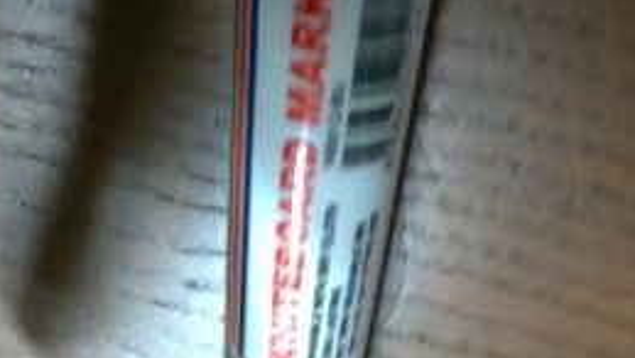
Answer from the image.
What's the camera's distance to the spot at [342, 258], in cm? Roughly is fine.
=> 7
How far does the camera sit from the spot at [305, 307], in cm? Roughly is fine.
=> 7
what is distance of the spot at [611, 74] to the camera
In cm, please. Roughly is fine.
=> 7
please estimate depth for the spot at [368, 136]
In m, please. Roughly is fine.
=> 0.06
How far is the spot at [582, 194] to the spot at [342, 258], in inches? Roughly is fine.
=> 1
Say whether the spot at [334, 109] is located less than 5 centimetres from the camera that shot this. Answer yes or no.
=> no
